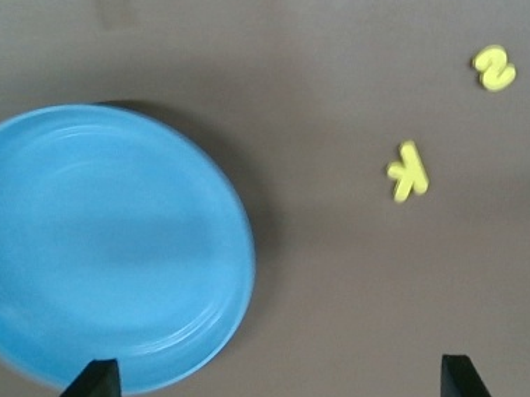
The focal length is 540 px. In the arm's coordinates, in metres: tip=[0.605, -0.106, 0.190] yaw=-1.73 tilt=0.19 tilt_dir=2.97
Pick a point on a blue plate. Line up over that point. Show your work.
Blue plate: at (91, 234)
Going straight down, the gripper lands at: (302, 176)
Offset right in the picture ≈ -0.140 m
Offset up in the picture ≈ -0.036 m
Picture right, in the arm's axes = (cos(yaw), sin(yaw)) = (cos(-1.73), sin(-1.73)) = (-0.159, -0.987)
Picture up, in the arm's axes = (-sin(yaw), cos(yaw)) = (0.987, -0.159)
Move = offset right * picture right + offset up * picture up = -0.140 * (-0.159, -0.987) + (-0.036) * (0.987, -0.159) = (-0.013, 0.144) m
Goal = tip + move = (0.605, -0.106) + (-0.013, 0.144) = (0.592, 0.038) m
Distance to move = sqrt((-0.013)^2 + 0.144^2) = 0.145 m
Lined up before the move (within 0.02 m)? 0.145 >= 0.02, so no
